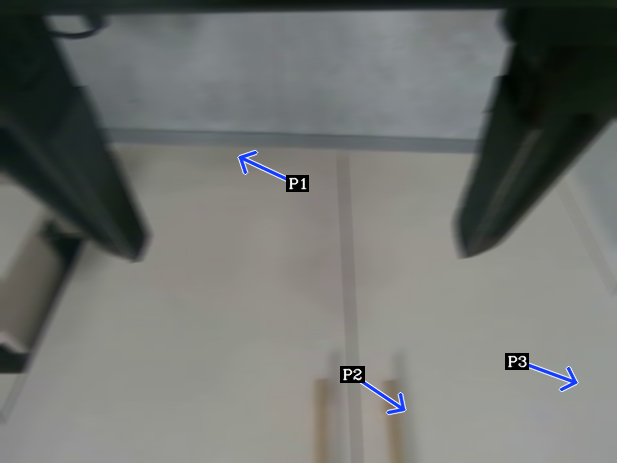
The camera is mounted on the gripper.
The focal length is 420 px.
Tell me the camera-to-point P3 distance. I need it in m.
0.519
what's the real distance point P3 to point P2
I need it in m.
0.228
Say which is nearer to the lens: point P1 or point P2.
point P2
